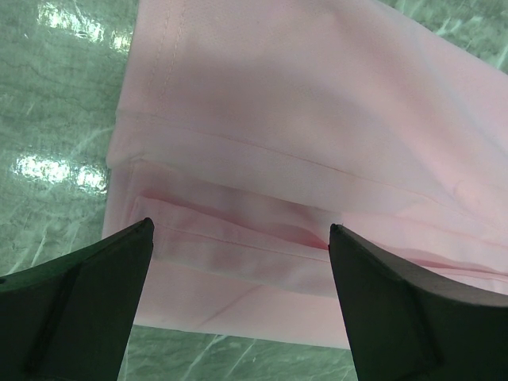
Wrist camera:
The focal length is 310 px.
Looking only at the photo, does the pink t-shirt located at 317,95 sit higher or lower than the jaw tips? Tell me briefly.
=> The pink t-shirt located at 317,95 is higher in the photo.
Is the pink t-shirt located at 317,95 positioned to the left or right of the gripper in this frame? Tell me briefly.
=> To center on the pink t-shirt located at 317,95, the arm must translate right.
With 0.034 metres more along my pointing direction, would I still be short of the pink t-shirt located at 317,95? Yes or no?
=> Yes
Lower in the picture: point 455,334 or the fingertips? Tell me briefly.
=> Point 455,334 is lower in the picture.
